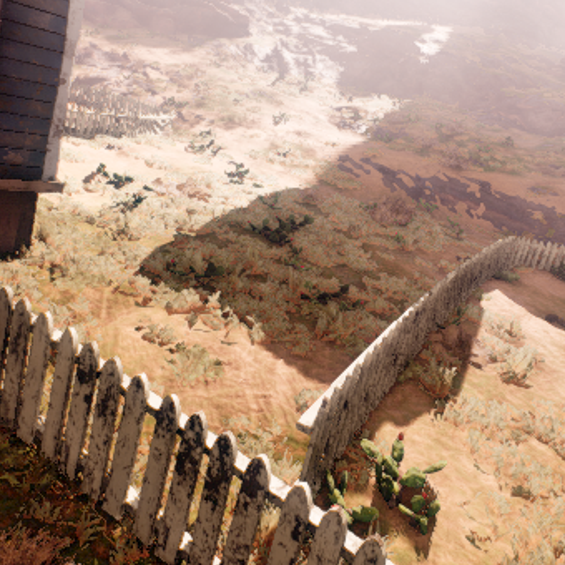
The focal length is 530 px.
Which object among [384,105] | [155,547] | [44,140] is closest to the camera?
[155,547]

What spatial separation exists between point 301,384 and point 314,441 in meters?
2.23

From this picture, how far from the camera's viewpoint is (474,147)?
25718 mm

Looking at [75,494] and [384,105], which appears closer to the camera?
[75,494]

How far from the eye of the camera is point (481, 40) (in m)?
46.5

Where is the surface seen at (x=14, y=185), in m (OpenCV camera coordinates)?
(-3.32, -1.27, 7.13)

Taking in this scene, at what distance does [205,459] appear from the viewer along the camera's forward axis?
476cm

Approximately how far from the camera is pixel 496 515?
4643 millimetres

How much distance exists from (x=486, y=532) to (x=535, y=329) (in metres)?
6.20

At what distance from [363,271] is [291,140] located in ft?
50.5

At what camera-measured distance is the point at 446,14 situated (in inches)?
2130

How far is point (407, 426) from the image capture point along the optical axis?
5.66 m

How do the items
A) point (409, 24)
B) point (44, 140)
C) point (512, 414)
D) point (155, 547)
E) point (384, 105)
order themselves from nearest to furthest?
point (155, 547) → point (512, 414) → point (44, 140) → point (384, 105) → point (409, 24)

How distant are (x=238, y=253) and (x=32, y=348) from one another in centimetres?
579

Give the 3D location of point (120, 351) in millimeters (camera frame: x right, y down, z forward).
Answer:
(-1680, 692, 6109)

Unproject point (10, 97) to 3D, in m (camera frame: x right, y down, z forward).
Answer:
(-3.26, -2.29, 6.77)

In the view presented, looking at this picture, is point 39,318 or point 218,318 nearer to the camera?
point 39,318

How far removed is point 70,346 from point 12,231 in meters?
4.35

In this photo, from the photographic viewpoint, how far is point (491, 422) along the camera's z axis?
595 centimetres

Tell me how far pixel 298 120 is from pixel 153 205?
18978mm

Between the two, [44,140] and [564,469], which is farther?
[44,140]

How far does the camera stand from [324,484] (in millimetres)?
4670

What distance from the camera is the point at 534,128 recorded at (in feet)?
108
